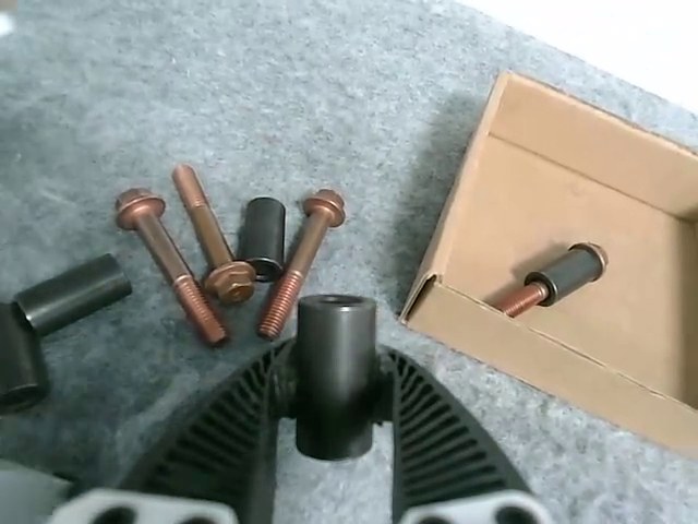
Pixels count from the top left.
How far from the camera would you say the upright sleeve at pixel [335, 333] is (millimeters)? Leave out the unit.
114
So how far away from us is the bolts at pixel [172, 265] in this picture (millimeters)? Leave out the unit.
190
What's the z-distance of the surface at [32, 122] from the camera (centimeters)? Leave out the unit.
22.1
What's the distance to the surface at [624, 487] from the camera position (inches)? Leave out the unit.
7.5
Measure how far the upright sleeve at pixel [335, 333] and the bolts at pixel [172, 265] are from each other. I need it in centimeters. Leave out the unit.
10.2
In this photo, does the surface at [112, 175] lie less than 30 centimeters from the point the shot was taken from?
yep
